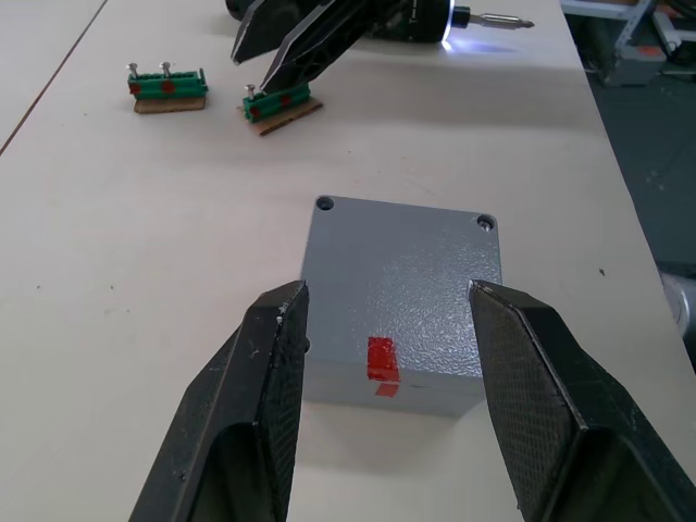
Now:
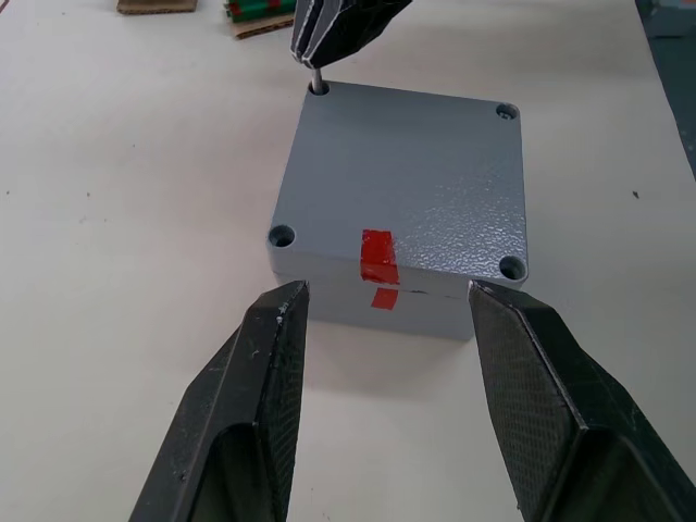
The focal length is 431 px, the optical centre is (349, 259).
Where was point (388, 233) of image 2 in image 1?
[390, 339]
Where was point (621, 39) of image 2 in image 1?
[583, 125]
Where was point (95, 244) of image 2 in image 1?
[121, 335]
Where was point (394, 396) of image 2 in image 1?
[398, 473]
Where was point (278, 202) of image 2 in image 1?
hidden
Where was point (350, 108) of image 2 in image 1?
[352, 221]
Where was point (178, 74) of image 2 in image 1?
[191, 170]
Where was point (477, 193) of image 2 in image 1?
[464, 297]
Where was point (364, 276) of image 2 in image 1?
[370, 376]
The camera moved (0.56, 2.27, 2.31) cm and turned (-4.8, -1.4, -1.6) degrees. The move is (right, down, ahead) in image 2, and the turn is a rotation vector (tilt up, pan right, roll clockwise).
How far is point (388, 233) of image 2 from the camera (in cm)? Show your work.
Match in image 1: (390, 339)
Lens distortion: small
With the camera's turn undone = (390, 339) rotated by (4.8, 1.4, 1.6) degrees = (398, 304)
Parallax in y = 304 - 233 = 71 px
Pixels from centre = 304 - 259 = 45 px
Depth = (focal length * move down - pixels from centre * move ahead) / parallax = (431 * 2.27 - 45 * 2.31) / 71 = (978.37 - 103.95) / 71 = 874.42 / 71 = 12.3 cm
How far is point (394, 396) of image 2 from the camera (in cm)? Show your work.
Match in image 1: (398, 473)
Lens distortion: small
With the camera's turn undone = (398, 473) rotated by (4.8, 1.4, 1.6) degrees = (401, 432)
Parallax in y = 432 - 396 = 36 px
Pixels from centre = 432 - 259 = 173 px
Depth = (focal length * move down - pixels from centre * move ahead) / parallax = (431 * 2.27 - 173 * 2.31) / 36 = (978.37 - 399.63) / 36 = 578.74 / 36 = 16.1 cm
